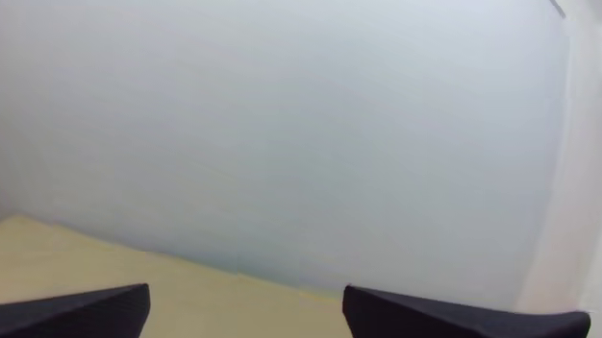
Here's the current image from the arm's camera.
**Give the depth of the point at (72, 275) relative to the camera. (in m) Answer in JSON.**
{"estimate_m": 0.299}

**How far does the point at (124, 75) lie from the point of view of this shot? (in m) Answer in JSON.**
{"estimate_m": 0.490}

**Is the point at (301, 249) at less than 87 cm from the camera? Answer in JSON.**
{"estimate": true}

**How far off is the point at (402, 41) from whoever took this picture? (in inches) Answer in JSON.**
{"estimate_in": 26.0}

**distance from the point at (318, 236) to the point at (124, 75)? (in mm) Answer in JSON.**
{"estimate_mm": 472}

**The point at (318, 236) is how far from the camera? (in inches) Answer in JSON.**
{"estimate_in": 25.6}

